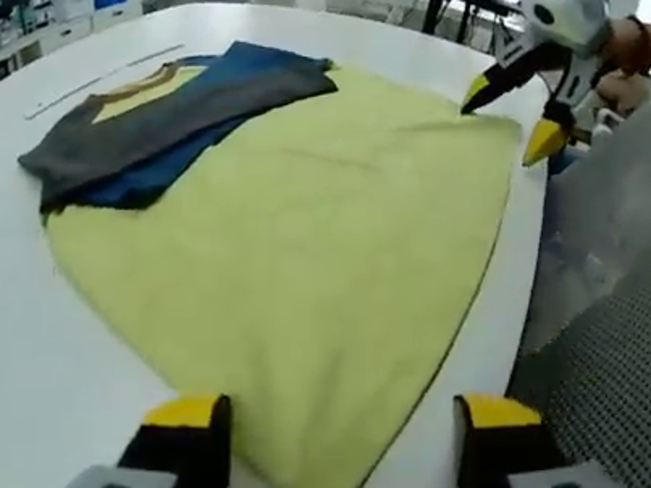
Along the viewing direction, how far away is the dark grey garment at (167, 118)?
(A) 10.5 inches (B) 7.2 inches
(A) 10.5 inches
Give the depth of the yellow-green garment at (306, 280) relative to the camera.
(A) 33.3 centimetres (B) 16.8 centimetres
(B) 16.8 centimetres
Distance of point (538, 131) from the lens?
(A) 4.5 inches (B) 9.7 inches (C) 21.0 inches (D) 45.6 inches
(B) 9.7 inches
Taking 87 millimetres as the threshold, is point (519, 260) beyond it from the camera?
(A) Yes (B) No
(A) Yes
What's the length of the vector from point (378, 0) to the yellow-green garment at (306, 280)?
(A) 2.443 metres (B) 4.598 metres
(A) 2.443 metres
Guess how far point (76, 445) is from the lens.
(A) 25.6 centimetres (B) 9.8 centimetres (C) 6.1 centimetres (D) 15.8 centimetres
(B) 9.8 centimetres
